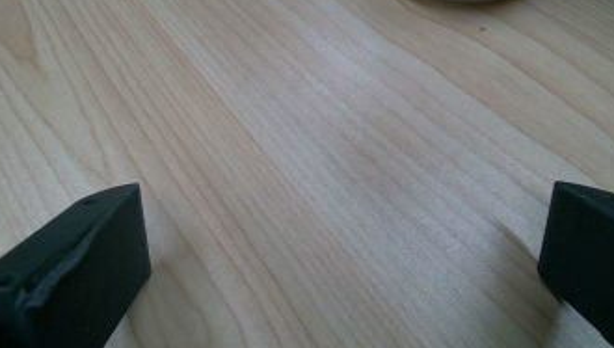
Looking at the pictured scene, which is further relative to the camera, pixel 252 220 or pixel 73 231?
pixel 252 220

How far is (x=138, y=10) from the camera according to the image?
18.2cm

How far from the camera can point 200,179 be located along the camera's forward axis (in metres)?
0.14

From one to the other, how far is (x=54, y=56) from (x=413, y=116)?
153 millimetres

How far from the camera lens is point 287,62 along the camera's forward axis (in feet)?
0.54

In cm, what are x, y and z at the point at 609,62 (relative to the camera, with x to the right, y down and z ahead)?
(11.9, -4.4, 15.8)

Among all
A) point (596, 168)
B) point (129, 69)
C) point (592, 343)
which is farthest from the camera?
point (129, 69)

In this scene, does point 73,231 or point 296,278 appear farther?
point 296,278

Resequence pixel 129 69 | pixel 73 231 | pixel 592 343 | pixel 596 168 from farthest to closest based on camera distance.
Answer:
pixel 129 69
pixel 596 168
pixel 592 343
pixel 73 231

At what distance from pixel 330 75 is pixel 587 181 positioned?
99 millimetres

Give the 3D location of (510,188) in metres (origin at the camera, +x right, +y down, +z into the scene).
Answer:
(0.069, 0.005, 0.138)

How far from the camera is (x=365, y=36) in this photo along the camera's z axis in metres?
0.17

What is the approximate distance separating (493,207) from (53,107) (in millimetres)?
171

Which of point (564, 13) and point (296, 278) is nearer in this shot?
point (296, 278)

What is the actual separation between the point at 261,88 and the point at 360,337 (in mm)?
98

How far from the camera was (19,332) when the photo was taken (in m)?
0.06

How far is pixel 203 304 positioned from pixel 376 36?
0.12m

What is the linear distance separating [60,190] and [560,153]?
0.588 ft

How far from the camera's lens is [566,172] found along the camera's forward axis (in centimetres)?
14.0

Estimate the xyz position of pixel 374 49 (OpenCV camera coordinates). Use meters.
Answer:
(0.028, -0.051, 0.166)

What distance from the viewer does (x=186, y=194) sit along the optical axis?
0.14 metres

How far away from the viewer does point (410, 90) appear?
0.16 m

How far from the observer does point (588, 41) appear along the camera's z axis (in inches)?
6.41
